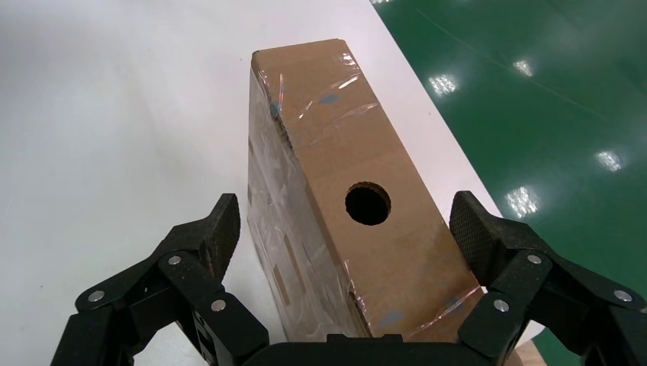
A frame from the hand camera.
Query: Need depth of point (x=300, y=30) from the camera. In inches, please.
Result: 17.3 in
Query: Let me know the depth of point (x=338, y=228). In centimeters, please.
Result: 12.4 cm
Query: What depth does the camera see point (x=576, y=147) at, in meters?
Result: 0.417 m
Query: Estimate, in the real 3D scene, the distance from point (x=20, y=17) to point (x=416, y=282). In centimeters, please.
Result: 51.4 cm
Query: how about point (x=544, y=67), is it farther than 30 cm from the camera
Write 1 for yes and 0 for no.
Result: 1
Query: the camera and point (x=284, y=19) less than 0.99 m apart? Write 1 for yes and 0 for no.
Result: 1
